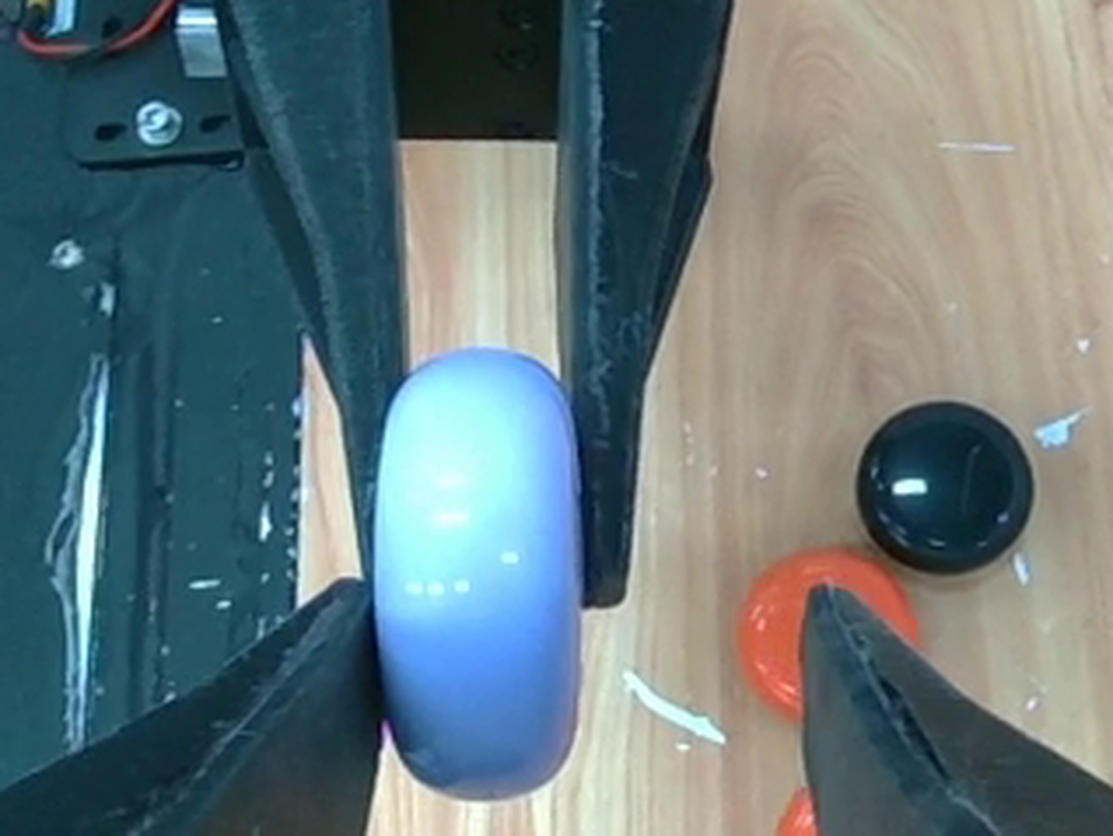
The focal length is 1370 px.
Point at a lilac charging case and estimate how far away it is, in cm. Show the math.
Location: (474, 557)
Edges: (476, 351), (476, 799)
Apparent size = 799 − 351 = 448 px
Real size ≈ 4.7 cm
Distance = focal length × real size ÷ apparent size = 1370 × 4.7 ÷ 448 = 14.4 cm
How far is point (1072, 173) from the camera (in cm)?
41.8
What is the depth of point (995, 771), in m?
0.09
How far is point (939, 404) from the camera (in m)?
0.39
